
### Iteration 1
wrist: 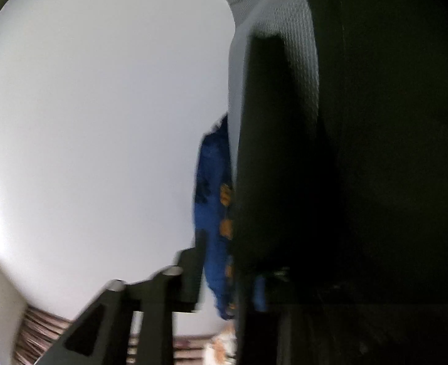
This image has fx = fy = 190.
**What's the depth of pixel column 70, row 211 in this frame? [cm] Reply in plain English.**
Pixel column 70, row 211 sits about 52.9 centimeters away.


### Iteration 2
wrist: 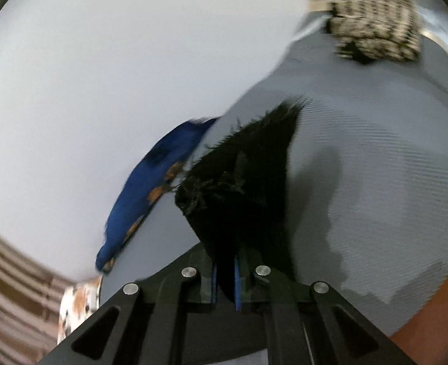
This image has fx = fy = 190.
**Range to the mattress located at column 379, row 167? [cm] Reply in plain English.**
It's about 18.3 centimeters away.

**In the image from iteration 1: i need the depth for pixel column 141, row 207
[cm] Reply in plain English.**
I'd say 57.2 centimeters.

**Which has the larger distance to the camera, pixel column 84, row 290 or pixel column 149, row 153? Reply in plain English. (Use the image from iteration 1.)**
Pixel column 84, row 290 sits farther back.

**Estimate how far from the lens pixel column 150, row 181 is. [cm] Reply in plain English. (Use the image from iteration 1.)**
Roughly 54.3 centimeters from the viewpoint.

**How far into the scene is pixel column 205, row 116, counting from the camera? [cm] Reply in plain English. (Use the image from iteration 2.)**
59.6 centimeters from the camera.

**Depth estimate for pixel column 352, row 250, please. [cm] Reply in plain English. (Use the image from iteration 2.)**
16.8 centimeters, roughly.

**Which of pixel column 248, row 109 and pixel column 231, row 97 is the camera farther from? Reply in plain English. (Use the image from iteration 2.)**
The farther one is pixel column 231, row 97.

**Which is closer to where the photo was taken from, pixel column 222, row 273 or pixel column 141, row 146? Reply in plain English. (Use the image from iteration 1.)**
Pixel column 141, row 146 is nearer.

